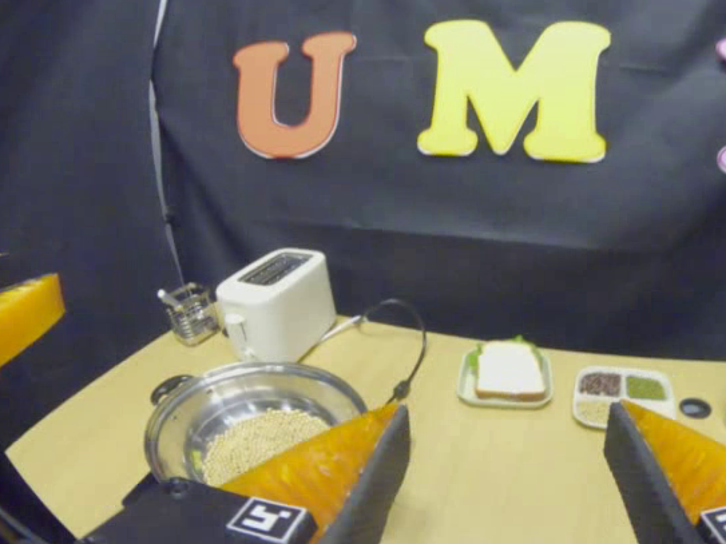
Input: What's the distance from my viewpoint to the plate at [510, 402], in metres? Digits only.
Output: 0.593
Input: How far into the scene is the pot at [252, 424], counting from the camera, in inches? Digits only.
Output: 19.8
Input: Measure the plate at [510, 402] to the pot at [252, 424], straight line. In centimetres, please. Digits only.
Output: 37.2
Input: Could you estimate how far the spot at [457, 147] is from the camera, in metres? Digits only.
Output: 0.769
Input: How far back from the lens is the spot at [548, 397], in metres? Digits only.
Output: 0.588
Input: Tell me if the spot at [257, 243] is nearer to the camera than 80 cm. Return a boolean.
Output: False
